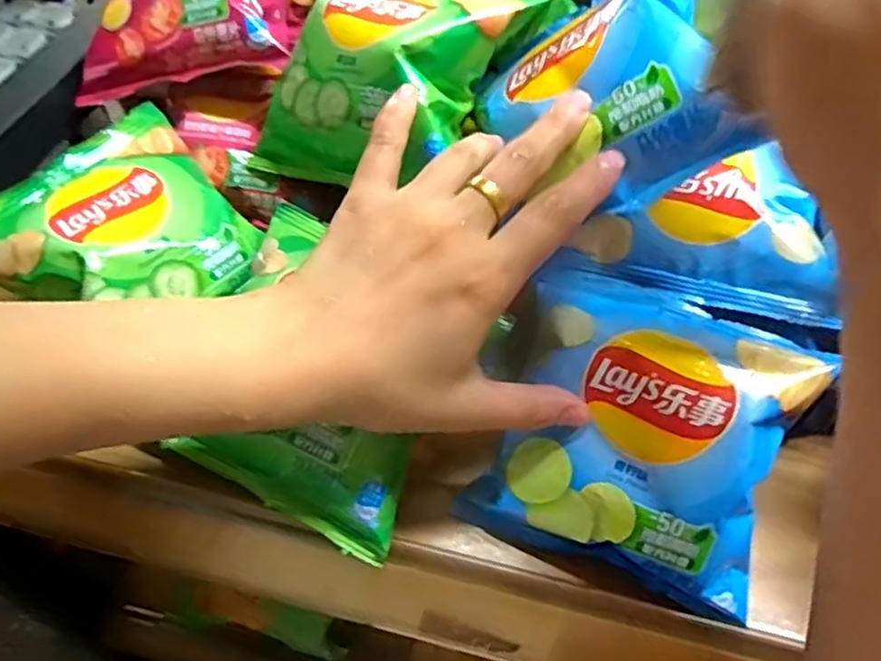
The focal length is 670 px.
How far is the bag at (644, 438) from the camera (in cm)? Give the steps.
Edge pixels: (498, 356), (776, 461)
True span ≈ 12.2 cm
Span in the image = √((776 - 498)² + (461 - 356)²) = 297 px
Depth = focal length × true span / span in the image = 670 × 12.2 / 297 = 27.5 cm
